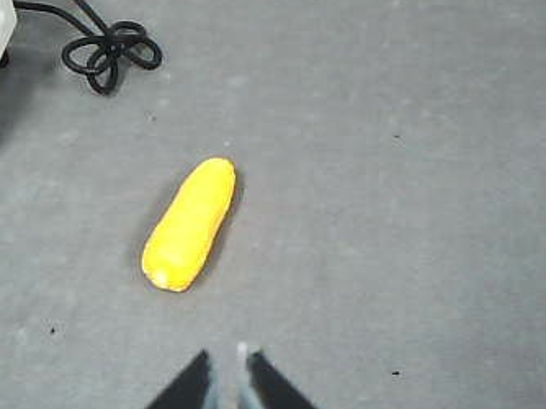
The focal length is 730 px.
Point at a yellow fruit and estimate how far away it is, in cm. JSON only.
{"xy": [192, 223], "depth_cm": 55.2}
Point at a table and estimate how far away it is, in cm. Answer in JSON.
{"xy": [484, 162], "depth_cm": 64.3}
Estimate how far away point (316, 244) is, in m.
0.586
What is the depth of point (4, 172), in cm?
63.8
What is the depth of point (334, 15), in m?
0.786
